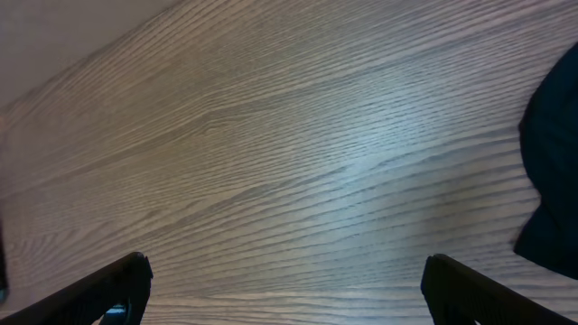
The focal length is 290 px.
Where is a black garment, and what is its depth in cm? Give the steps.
Location: (546, 244)
Endpoints: (546, 77), (546, 266)
Apparent size = 266 − 77 = 189 px
Actual size ≈ 15.0 cm
Depth = focal length × actual size ÷ apparent size = 290 × 15.0 ÷ 189 = 23.0 cm
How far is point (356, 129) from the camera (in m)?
0.292
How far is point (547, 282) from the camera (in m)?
0.233
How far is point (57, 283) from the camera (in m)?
0.488
